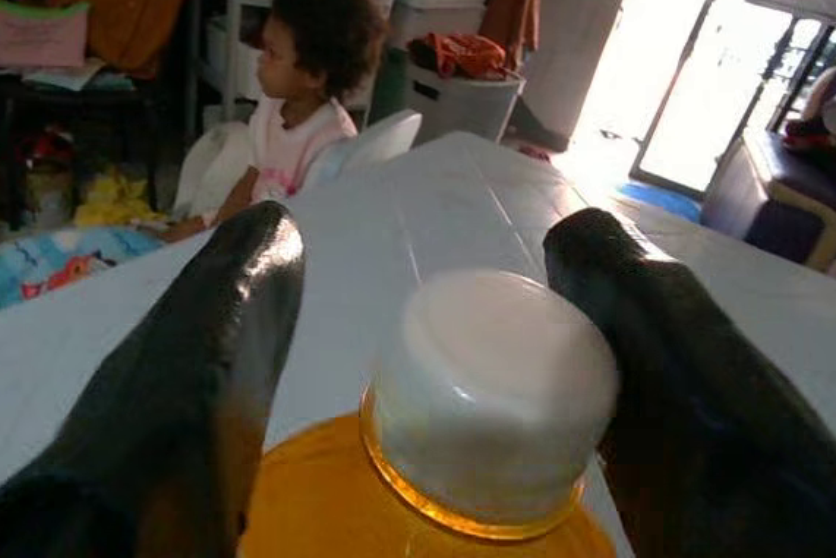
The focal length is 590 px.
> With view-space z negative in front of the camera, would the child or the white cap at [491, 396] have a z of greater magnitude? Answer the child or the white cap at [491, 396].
the child
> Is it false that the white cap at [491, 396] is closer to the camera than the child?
no
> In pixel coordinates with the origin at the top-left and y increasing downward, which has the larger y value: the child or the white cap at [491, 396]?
the white cap
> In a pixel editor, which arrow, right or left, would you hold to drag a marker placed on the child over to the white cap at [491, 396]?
right
